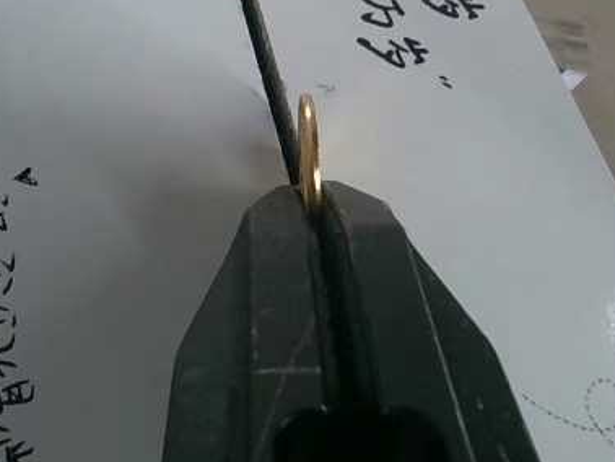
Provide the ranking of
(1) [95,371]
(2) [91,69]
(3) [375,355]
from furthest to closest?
1. (2) [91,69]
2. (1) [95,371]
3. (3) [375,355]

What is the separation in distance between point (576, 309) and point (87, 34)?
0.098m

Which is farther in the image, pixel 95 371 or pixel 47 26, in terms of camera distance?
pixel 47 26

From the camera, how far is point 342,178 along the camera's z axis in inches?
4.19

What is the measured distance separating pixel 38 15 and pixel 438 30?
0.257ft

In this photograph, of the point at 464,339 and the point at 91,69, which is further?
the point at 91,69

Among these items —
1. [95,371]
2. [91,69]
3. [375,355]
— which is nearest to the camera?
[375,355]

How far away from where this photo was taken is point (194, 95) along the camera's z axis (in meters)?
0.112

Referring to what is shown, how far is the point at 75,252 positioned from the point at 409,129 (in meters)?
0.061

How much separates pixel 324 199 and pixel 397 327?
0.106ft

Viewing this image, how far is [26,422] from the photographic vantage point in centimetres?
8.6

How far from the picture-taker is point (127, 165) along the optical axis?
4.13 inches

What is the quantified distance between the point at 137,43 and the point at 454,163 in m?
0.061

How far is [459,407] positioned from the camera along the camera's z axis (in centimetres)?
6.2

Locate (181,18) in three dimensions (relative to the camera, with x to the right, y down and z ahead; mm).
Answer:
(-24, -40, 118)

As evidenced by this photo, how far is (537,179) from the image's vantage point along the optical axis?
12.2 centimetres

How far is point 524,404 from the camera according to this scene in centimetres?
10.2

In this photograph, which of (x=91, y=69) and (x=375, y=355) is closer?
(x=375, y=355)

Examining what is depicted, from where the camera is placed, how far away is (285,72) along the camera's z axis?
0.116m

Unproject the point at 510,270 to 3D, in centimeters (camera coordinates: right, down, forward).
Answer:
(3.3, 0.6, 11.1)

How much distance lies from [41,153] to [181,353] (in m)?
0.055

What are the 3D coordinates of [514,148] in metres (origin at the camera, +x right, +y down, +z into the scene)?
(0.038, -0.015, 0.123)

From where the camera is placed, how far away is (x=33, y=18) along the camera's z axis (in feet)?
0.373
